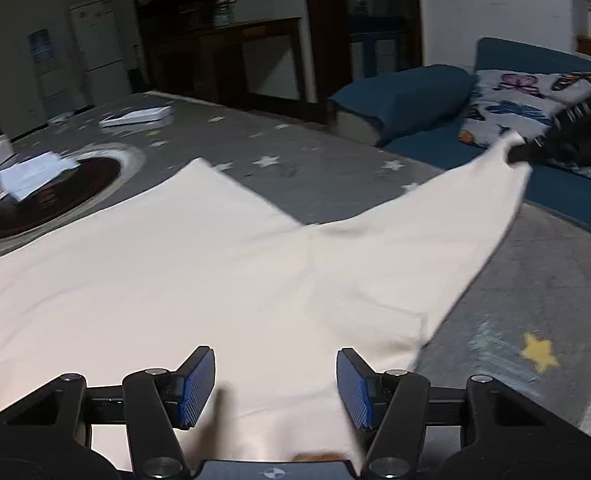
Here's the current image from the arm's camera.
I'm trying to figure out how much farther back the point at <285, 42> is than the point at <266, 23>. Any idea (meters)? 0.35 m
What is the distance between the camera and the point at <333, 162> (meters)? 0.41 m
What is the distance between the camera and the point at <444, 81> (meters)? 1.36 m
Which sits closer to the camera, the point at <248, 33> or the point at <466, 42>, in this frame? The point at <466, 42>
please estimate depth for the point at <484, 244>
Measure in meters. 0.26 m
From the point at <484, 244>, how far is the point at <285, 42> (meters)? 2.71 m
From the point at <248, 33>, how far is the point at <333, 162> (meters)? 2.13 m
